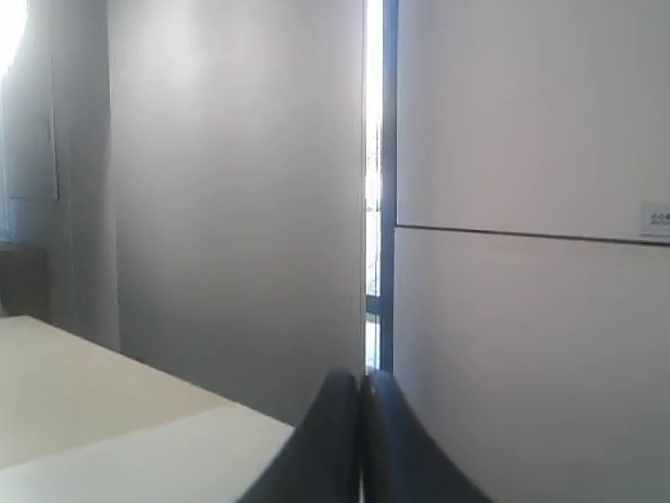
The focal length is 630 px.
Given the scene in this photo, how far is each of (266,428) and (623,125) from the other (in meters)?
0.933

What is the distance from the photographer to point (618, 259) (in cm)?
122.6

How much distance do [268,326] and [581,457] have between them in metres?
1.004

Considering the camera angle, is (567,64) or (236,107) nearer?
(567,64)

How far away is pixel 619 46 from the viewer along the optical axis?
1.194m

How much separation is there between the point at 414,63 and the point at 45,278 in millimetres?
2719

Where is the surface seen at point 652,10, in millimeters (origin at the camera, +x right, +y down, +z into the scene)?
(585, -443, 1151)

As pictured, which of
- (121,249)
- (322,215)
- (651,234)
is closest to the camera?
(651,234)

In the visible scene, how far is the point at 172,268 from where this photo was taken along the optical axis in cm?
237.2

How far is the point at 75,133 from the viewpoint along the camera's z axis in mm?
2847

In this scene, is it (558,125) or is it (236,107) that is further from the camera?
(236,107)

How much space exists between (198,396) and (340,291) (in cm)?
46.3

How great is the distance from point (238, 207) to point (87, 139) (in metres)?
1.120

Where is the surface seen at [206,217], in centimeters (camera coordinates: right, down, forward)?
(-44.0, -11.6, 216.2)

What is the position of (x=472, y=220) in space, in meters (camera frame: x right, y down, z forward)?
(0.318, -0.072, 1.443)

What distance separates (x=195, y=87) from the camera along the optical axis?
6.938ft

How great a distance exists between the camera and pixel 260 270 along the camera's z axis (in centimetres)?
197.2

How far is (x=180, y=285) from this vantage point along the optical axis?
234.8cm

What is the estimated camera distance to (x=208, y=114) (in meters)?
2.078

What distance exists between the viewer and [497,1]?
1.353 m

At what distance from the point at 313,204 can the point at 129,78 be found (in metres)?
1.111

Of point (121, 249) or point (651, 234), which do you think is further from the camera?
point (121, 249)

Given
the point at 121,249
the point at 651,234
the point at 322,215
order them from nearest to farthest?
the point at 651,234, the point at 322,215, the point at 121,249
